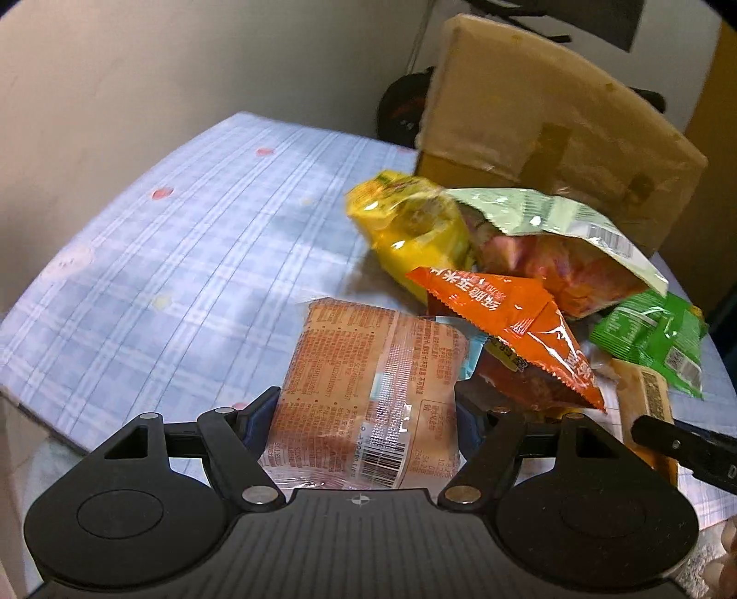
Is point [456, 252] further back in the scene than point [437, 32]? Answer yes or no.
No.
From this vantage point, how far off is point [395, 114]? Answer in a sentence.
That's 124.2 cm.
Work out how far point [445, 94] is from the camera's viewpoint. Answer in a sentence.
Point [445, 94] sits about 24.9 cm away.
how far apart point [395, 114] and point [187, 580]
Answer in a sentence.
That's roughly 148.6 cm.
